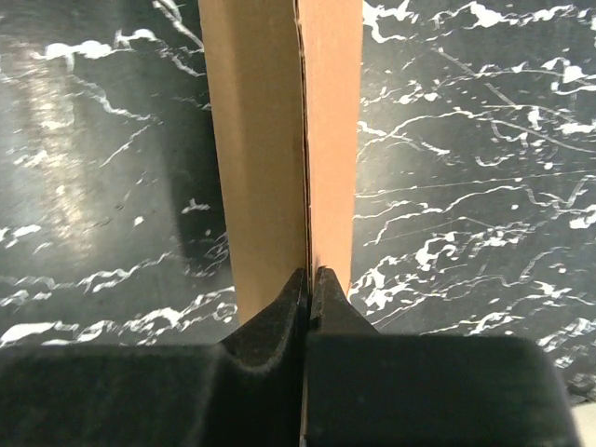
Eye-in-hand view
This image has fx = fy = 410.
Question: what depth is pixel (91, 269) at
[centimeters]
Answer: ~26.2 cm

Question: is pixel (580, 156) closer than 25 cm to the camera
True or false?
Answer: false

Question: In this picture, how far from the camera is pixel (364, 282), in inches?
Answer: ~13.2 in

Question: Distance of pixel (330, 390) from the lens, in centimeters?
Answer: ~3.1 cm

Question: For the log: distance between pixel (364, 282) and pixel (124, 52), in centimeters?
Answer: ~23.2 cm

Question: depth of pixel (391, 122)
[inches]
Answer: ~11.4 in

